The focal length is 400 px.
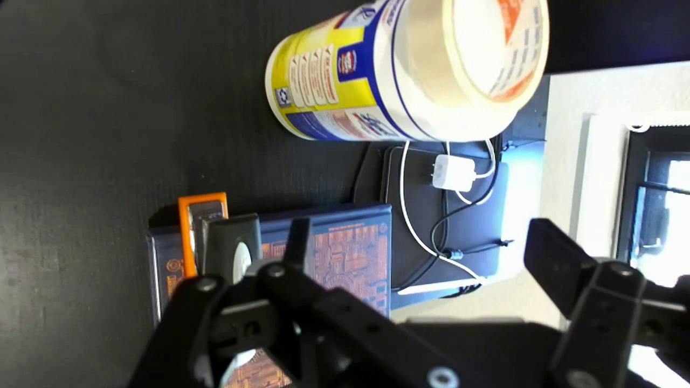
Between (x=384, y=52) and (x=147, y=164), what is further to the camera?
(x=147, y=164)

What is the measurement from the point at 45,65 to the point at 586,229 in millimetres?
2327

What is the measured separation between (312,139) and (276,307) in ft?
1.08

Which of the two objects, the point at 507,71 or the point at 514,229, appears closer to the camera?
the point at 507,71

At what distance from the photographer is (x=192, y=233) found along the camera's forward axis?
0.934ft

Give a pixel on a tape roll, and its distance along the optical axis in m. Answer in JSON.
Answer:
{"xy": [434, 52], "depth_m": 0.209}

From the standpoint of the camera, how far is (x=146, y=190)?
335 mm

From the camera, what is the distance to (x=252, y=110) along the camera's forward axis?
384mm

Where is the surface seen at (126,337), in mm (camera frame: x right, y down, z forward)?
(-187, 121, 336)

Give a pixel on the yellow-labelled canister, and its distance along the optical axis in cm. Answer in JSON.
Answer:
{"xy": [328, 75], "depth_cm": 29.0}

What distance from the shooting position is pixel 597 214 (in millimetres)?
2125

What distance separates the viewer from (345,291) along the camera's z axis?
100 mm

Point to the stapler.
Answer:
(228,243)

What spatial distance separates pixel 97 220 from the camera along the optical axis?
31.6 centimetres

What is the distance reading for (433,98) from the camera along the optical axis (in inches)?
8.92

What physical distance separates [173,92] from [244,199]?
11.5 centimetres

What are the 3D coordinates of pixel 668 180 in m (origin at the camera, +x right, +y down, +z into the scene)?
(1.931, -0.088, 2.379)

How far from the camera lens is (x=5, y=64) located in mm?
275

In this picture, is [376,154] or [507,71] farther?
[376,154]

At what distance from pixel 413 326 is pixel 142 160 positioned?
30.7 centimetres

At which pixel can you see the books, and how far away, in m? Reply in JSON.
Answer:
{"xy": [350, 253], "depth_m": 0.396}
